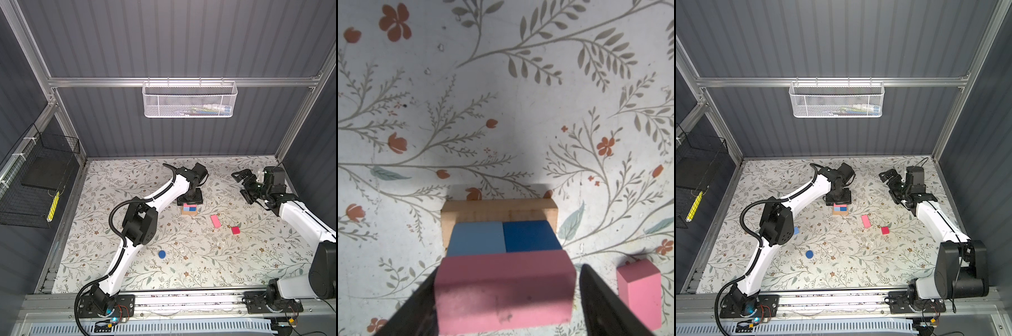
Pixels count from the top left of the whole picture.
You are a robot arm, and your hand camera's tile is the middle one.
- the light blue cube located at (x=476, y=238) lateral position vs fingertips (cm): left 1.9
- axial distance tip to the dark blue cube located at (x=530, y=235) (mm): 20
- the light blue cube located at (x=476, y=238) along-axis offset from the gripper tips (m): 0.016
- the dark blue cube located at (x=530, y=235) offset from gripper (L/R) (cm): right 1.1
